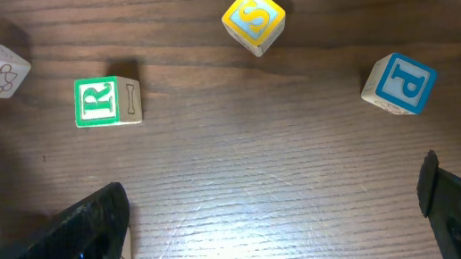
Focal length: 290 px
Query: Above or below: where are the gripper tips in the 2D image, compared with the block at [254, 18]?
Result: Below
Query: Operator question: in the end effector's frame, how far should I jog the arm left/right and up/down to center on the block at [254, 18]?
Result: Left 9 millimetres / up 41 millimetres
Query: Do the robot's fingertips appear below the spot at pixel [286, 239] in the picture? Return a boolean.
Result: False
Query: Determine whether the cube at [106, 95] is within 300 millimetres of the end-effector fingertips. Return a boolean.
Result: True
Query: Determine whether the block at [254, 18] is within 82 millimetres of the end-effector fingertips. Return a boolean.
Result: False
